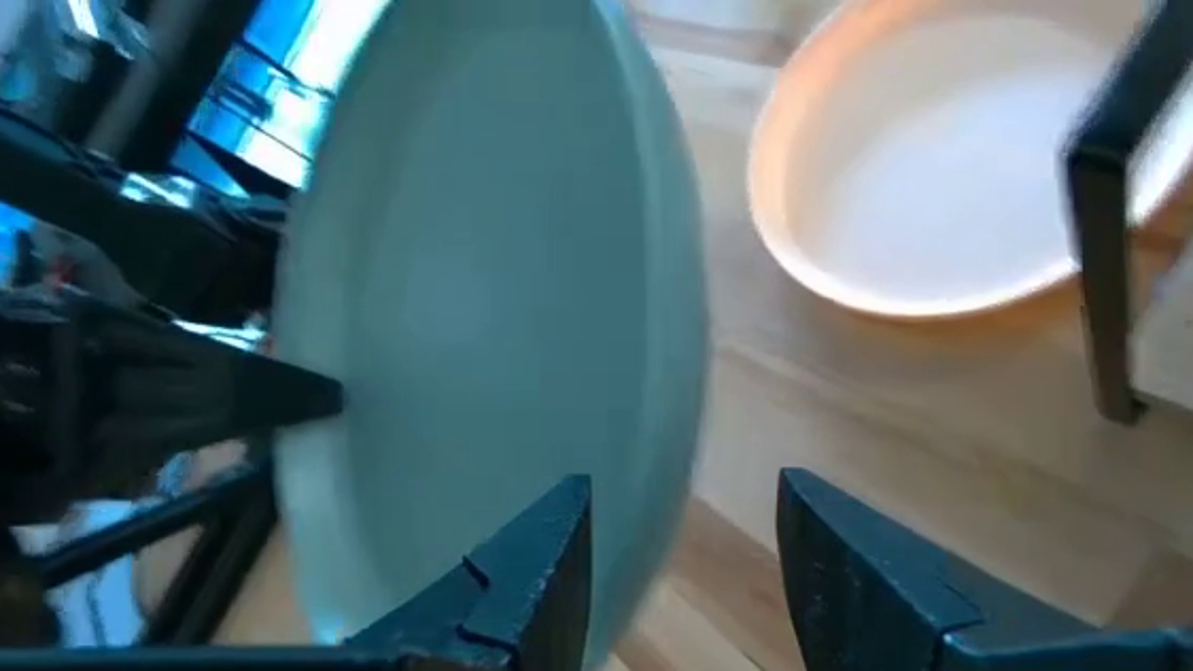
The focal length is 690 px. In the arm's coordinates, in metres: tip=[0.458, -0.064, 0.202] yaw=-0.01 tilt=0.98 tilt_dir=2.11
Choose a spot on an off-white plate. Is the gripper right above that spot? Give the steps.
Off-white plate: at (935, 88)
Going straight down, the gripper lands at: (987, 612)
Gap right in the image ≈ 0.028 m (measured parallel to the ground, though from here the point appears left of the landing spot)
Gap up in the image ≈ 0.240 m
Image right, in the arm's axes = (cos(yaw), sin(yaw)) = (cos(-0.01), sin(-0.01)) = (1.000, -0.010)
Image up, in the arm's axes = (-sin(yaw), cos(yaw)) = (0.010, 1.000)
Move = gap right · image right + gap up · image up = 0.028 · (1.000, -0.010) + 0.240 · (0.010, 1.000) = (0.030, 0.240) m
New position = tip + move = (0.458, -0.064) + (0.030, 0.240) = (0.488, 0.176) m
Length of the move = √(0.030² + 0.240²) = 0.242 m
Lined up (within 0.02 m)? 0.242 ≥ 0.02, so no
